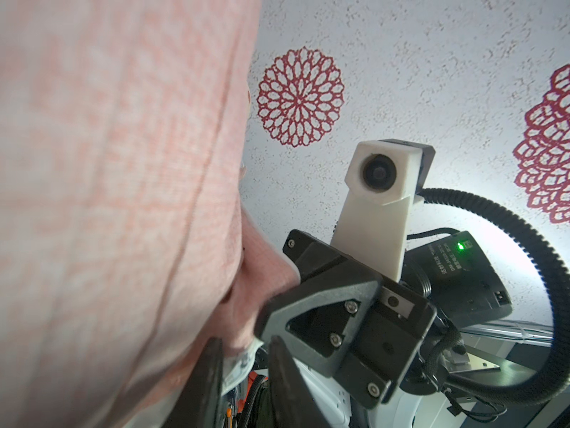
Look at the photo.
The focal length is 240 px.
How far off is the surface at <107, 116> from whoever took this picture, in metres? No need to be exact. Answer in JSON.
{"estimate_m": 0.04}
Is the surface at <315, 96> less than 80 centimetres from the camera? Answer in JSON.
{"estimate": true}
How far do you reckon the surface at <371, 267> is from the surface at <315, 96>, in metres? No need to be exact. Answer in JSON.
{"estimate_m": 0.43}
